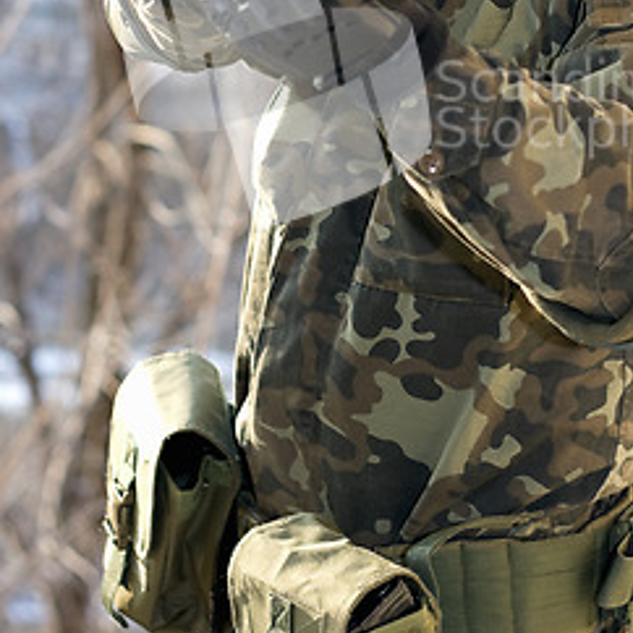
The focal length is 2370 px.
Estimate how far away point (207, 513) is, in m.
1.860
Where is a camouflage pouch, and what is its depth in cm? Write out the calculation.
Pixel: (168, 495)
Endpoints: (163, 631), (176, 354)
Size in the image = sqrt((176 - 163)^2 + (631 - 354)^2) = 277 px
True size: about 22.0 cm
Depth = focal length * true size / size in the image = 2370 * 22.0 / 277 = 188.2 cm
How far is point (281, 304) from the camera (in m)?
1.818
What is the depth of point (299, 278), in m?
1.804
